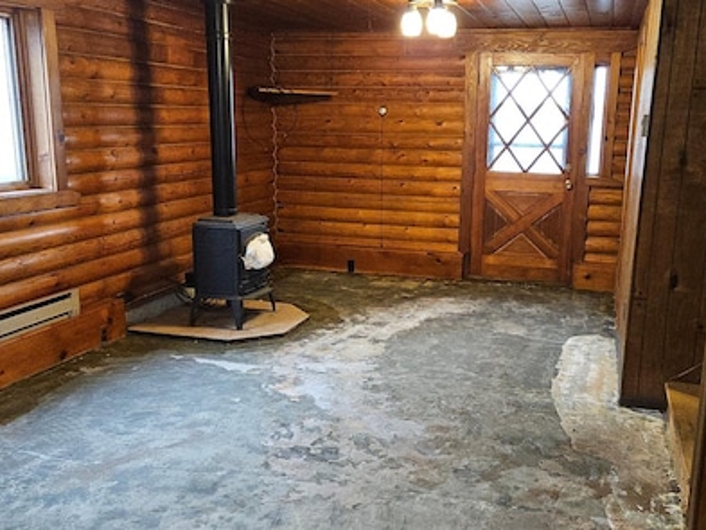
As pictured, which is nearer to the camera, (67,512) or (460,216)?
(67,512)

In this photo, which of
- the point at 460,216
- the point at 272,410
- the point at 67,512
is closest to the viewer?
the point at 67,512

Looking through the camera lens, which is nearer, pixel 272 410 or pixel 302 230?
pixel 272 410

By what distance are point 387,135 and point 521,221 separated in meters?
1.32

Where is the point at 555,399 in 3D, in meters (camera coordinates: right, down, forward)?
(0.95, 0.63, 3.21)

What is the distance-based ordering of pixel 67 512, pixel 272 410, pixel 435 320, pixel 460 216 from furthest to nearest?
1. pixel 460 216
2. pixel 435 320
3. pixel 272 410
4. pixel 67 512

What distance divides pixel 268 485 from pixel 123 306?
82.4 inches

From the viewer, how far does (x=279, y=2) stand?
4590mm

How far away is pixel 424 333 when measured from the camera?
4290mm

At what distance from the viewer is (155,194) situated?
455cm

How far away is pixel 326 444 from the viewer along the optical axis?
9.21 ft

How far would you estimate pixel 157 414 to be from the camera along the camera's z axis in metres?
3.14

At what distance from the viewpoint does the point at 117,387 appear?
347 cm

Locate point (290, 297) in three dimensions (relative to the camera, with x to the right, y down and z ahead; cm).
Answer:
(-45, 24, 518)

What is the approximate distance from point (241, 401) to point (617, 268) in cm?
310

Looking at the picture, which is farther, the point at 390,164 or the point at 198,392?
the point at 390,164

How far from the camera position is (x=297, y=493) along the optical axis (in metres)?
2.45

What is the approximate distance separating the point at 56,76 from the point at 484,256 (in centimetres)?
344

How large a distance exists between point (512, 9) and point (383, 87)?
4.90 feet

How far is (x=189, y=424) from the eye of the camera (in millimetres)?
3025

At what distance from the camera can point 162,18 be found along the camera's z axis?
4.47 m

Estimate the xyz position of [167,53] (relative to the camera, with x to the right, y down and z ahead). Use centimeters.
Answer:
(-116, -134, 456)

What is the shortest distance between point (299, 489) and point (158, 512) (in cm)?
46
